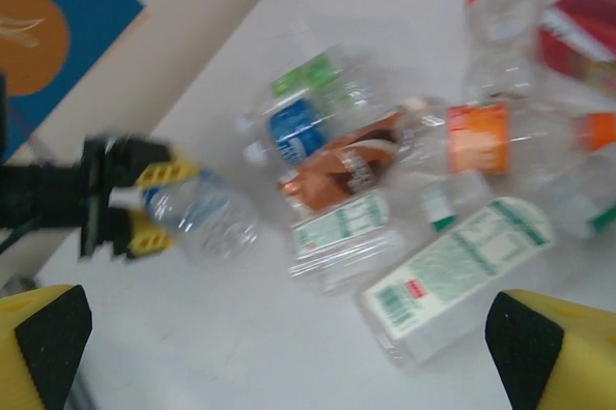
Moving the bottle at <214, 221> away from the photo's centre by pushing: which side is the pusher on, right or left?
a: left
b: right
b
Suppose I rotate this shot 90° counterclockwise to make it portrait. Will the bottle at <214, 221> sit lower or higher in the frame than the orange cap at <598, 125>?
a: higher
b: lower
b
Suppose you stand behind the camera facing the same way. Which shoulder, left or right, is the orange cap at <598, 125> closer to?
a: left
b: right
b
